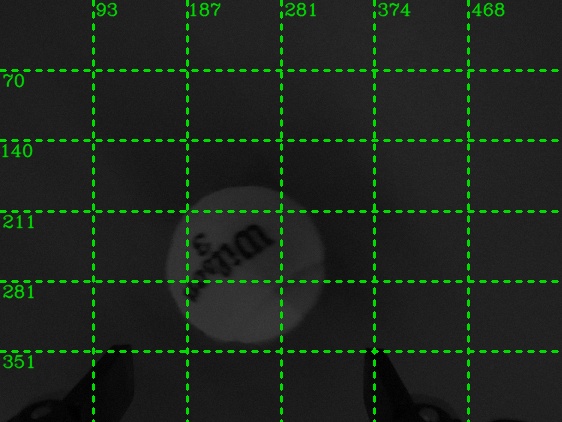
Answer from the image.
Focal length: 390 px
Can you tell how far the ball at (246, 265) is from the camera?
The z-distance from the camera to the ball at (246, 265) is 14.2cm.
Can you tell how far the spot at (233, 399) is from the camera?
The spot at (233, 399) has a depth from the camera of 23.3cm.
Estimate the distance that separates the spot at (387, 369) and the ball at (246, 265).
In the real scene, the spot at (387, 369) and the ball at (246, 265) are separated by 5.9cm, point to point.
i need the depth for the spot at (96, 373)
The camera depth at the spot at (96, 373) is 12.5cm.
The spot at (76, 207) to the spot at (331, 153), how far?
The distance of the spot at (76, 207) from the spot at (331, 153) is about 14.1cm.
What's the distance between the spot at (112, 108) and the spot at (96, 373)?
The distance separating the spot at (112, 108) and the spot at (96, 373) is roughly 13.0cm.
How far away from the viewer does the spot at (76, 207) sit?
From the look of it, the spot at (76, 207) is 21.4cm from the camera.
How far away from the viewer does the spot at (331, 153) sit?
From the lens, the spot at (331, 153) is about 19.0cm away.
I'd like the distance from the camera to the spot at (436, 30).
In this image, the depth of the spot at (436, 30) is roughly 17.2cm.
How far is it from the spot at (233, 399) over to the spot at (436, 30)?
The spot at (233, 399) and the spot at (436, 30) sit about 22.3cm from each other.
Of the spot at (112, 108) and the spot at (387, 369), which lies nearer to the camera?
Between the spot at (112, 108) and the spot at (387, 369), the lens is nearest to the spot at (387, 369).
